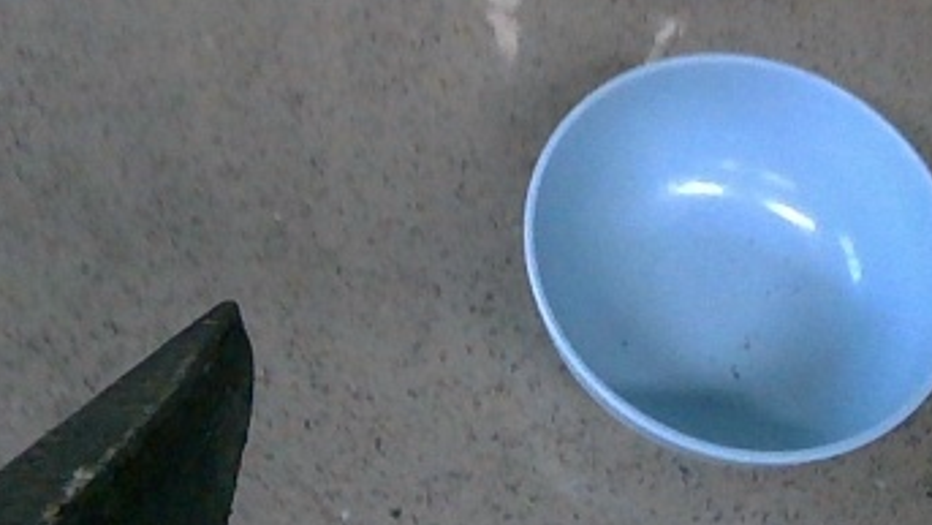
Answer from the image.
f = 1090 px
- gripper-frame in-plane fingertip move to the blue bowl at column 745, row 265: right 4.6 cm, then down 16.7 cm
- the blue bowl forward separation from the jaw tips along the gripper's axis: 22.7 cm
